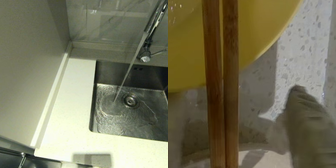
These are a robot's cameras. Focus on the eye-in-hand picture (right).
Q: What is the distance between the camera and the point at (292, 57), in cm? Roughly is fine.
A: 20 centimetres or so.
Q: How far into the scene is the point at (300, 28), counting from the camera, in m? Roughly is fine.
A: 0.19 metres from the camera.
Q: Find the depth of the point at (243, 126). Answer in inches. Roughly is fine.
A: That's 7 inches.
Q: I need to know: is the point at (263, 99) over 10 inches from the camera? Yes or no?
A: no
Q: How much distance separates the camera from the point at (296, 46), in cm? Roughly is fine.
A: Close to 20 centimetres.
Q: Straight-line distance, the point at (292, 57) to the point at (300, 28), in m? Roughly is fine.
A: Straight line: 0.02 metres.
